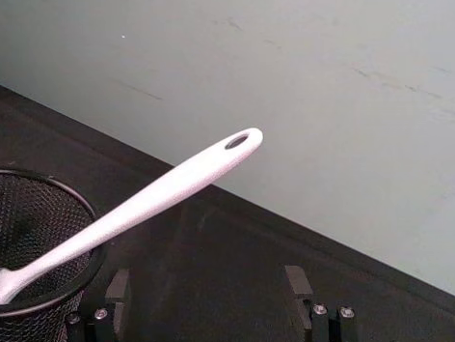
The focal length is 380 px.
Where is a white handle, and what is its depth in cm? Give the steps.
Position in the image: (218, 158)
Endpoints: (134, 196), (148, 219)
Apparent size = √((148 - 134)² + (219 - 196)²) = 27 px
True size ≈ 1.2 cm
Distance = focal length × true size / apparent size = 380 × 1.2 / 27 = 16.9 cm
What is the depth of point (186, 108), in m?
0.758
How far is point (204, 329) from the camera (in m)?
0.285
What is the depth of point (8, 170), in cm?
19.7
